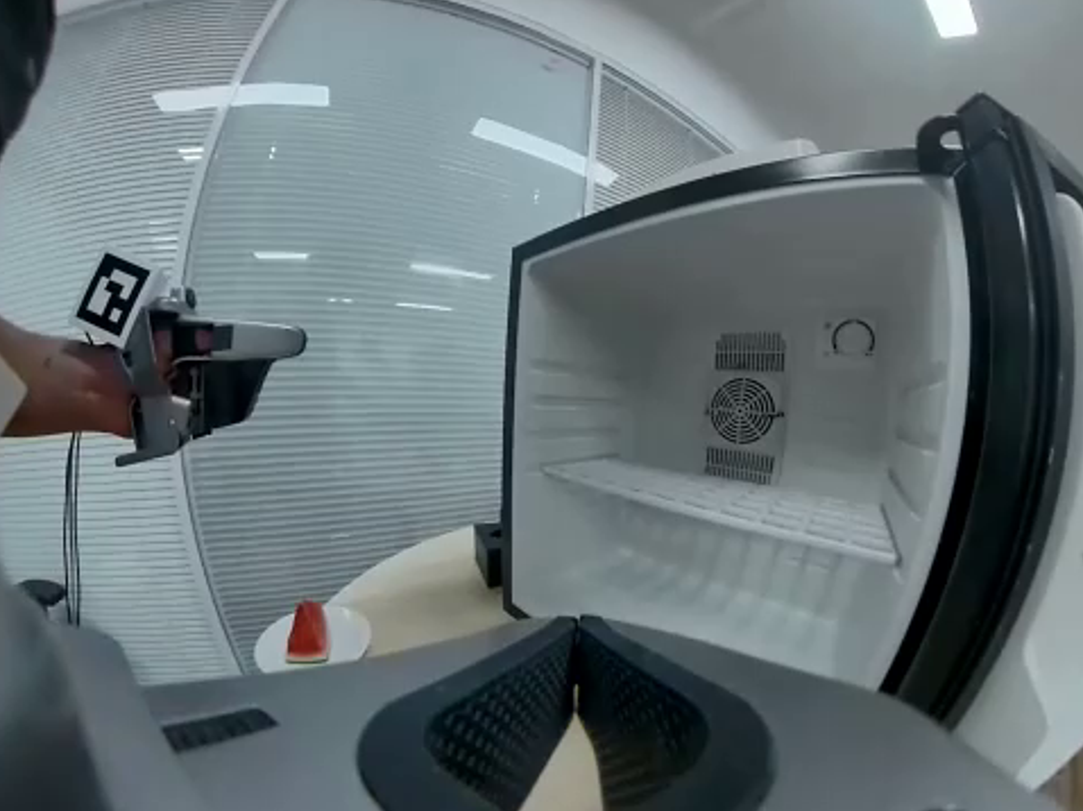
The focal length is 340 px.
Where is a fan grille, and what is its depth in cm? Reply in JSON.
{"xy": [744, 411], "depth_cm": 39.5}
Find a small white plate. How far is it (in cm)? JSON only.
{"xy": [350, 633], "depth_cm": 36.6}
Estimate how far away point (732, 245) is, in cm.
25.3
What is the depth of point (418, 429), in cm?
84.9
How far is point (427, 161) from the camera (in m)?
0.705
